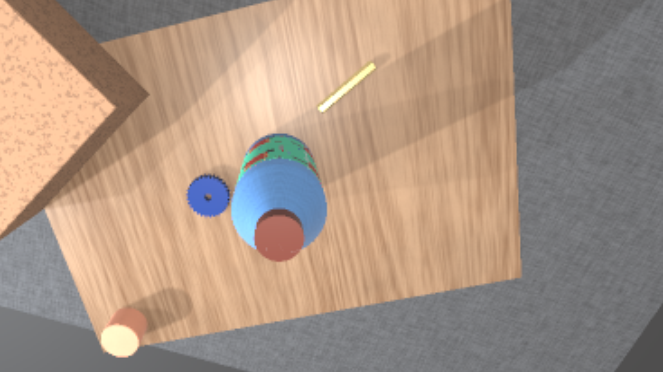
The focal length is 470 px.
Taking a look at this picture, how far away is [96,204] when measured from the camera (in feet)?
1.392

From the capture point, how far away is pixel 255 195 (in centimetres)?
30.2

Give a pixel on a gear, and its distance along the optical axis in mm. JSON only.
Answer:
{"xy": [214, 190], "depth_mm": 424}

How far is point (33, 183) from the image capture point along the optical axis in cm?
32.2

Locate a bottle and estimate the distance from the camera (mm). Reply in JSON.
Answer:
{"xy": [279, 197], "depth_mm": 297}

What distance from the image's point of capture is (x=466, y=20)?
41.9cm

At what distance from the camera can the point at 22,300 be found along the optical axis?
0.443 m

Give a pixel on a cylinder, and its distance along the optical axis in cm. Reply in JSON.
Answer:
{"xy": [123, 333], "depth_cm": 42.9}

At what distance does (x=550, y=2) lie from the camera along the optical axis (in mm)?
423
